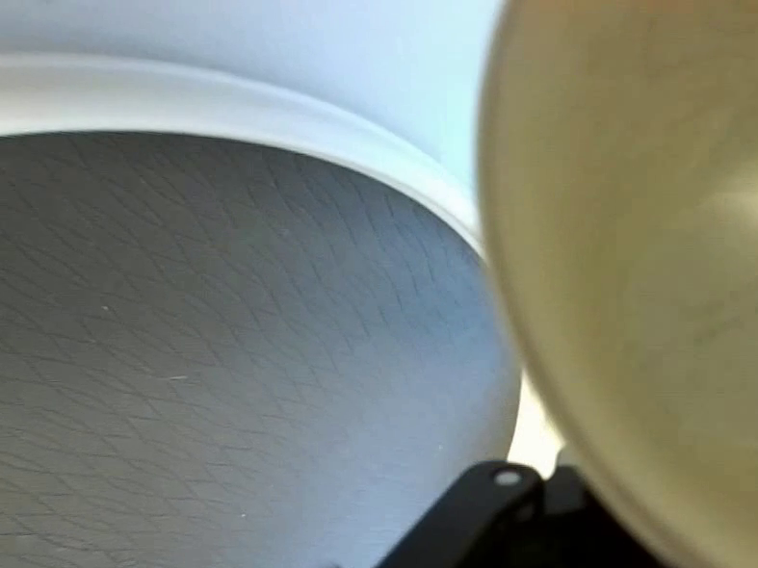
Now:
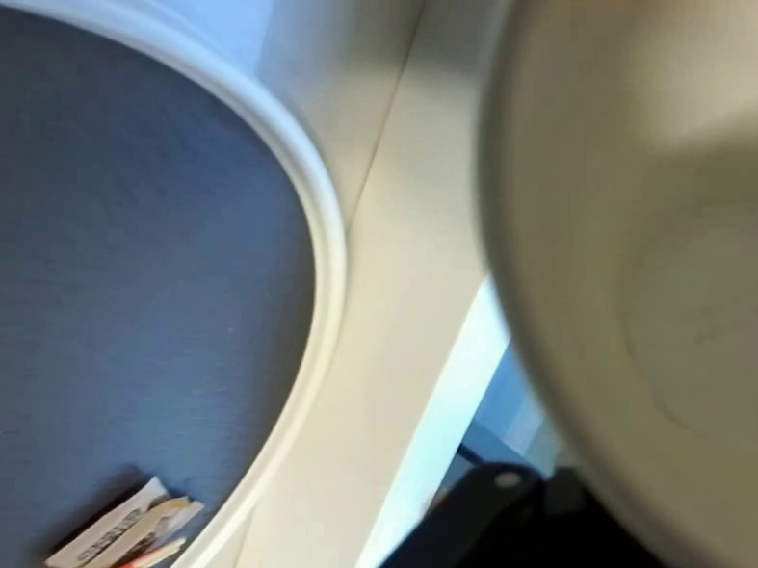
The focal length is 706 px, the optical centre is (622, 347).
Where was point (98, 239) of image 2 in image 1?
[348, 352]
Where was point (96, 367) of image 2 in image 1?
[325, 466]
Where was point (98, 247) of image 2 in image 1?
[346, 359]
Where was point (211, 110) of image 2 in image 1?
[452, 248]
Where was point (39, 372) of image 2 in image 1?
[282, 464]
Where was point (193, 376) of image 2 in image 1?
[400, 488]
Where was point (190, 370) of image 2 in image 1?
[398, 481]
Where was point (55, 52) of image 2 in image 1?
[345, 196]
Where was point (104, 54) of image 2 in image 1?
[380, 199]
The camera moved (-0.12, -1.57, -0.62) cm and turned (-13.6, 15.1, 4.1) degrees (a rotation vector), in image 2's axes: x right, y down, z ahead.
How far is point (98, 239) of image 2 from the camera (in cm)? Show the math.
Match in image 1: (348, 352)
Lens distortion: small
Without the rotation = (348, 352) rotated by (13.6, -15.1, -4.1) degrees = (86, 199)
Shift in y = 199 - 239 = -40 px
Pixels from centre = 199 - 347 = -148 px
Depth = (focal length * move down - pixels from centre * move ahead) / shift = (706 * (-1.57) - (-148) * (-0.62)) / (-40) = (-1108.42 - 91.76) / (-40) = -1200.18 / (-40) = 30.0 cm
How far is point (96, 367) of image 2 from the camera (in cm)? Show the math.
Match in image 1: (325, 466)
Lens distortion: small
Without the rotation = (325, 466) rotated by (13.6, -15.1, -4.1) degrees = (85, 333)
Shift in y = 333 - 367 = -34 px
Pixels from centre = 333 - 347 = -14 px
Depth = (focal length * move down - pixels from centre * move ahead) / shift = (706 * (-1.57) - (-14) * (-0.62)) / (-34) = (-1108.42 - 8.68) / (-34) = -1117.1 / (-34) = 32.9 cm
